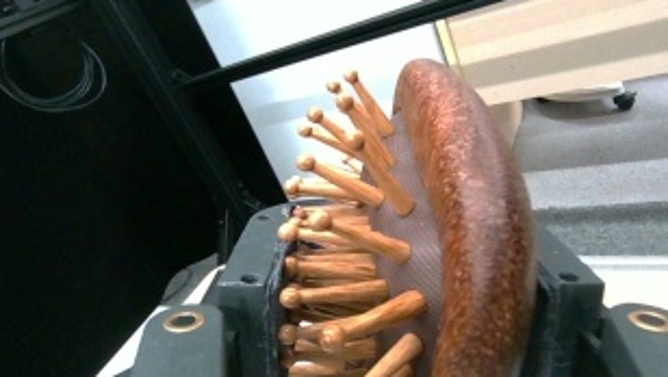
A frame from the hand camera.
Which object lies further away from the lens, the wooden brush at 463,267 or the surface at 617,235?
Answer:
The surface at 617,235 is more distant.
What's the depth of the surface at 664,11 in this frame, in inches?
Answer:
41.1 inches, roughly.
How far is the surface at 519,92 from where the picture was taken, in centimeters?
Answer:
Looks like 129.2 centimeters.
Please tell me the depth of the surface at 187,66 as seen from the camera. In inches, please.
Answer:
It's 53.4 inches away.
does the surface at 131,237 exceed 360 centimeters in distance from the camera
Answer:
Nope
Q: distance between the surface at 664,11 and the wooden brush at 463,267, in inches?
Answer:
Best guess: 50.5 inches.
